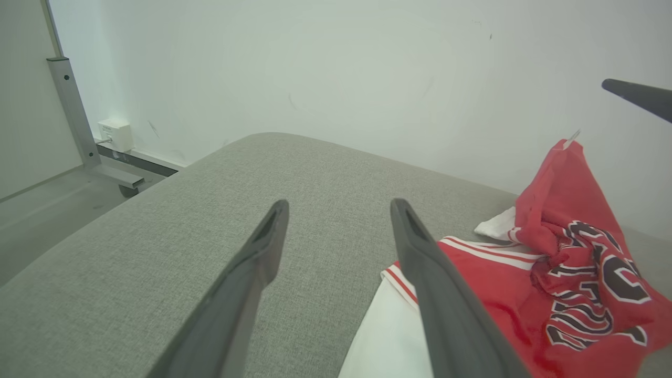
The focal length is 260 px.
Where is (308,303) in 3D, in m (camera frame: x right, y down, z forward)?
(-0.022, 0.084, 0.203)

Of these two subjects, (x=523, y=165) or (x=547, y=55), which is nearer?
(x=547, y=55)

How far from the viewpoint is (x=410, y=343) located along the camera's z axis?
7.39 inches

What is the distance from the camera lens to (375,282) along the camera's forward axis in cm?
22.6

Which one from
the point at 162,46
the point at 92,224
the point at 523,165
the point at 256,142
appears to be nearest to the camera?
the point at 92,224

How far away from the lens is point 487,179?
59.8cm

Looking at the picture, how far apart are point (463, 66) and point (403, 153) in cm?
21.8

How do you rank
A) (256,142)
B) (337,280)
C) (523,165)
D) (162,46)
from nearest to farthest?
(337,280), (256,142), (523,165), (162,46)

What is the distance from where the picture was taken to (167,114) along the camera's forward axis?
73.8 centimetres

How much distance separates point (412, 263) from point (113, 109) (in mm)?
1070

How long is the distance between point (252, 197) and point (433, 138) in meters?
0.46

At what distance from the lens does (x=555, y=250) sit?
227 mm

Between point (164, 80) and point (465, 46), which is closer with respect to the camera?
point (465, 46)

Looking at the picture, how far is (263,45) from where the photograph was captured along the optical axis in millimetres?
583

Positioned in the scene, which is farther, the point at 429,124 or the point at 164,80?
the point at 164,80

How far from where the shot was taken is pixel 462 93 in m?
0.53

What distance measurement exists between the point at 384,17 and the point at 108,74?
82.0 centimetres

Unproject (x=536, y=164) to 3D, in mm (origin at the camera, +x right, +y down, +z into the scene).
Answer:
(453, -80, 554)

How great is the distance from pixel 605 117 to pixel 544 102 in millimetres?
128

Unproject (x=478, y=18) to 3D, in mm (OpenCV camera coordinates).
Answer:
(272, -349, 465)

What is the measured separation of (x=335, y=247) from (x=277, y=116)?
506mm

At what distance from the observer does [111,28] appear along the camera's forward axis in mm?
654

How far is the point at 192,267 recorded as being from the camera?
0.22 metres
